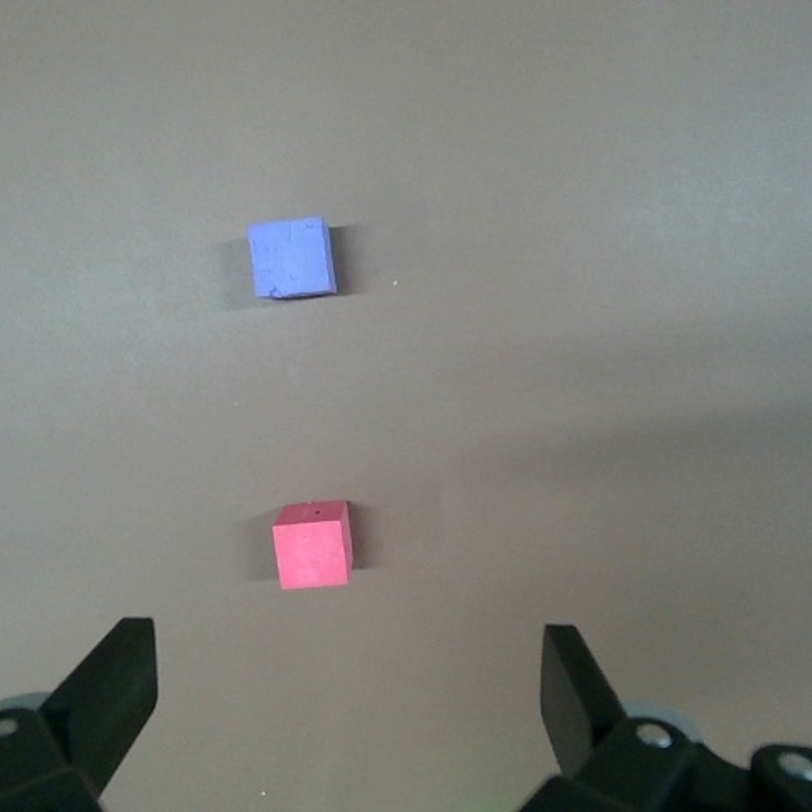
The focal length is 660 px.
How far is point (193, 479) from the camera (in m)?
0.62
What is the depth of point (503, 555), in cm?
62.4
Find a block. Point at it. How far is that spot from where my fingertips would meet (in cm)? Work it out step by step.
Where the fingertips would meet: at (349, 661), depth ≈ 16.4 cm
Block: at (312, 533), depth ≈ 56.4 cm
Forward = object depth - fingertip depth = 56.4 - 16.4 = 40.0 cm
Right of the fingertips ≈ -5.7 cm
Down from the fingertips ≈ 4.1 cm
Total distance = √(forward² + right² + down²) = √(40.0² + (-5.7)² + 4.1²) = 40.6 cm
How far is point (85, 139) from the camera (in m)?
0.57
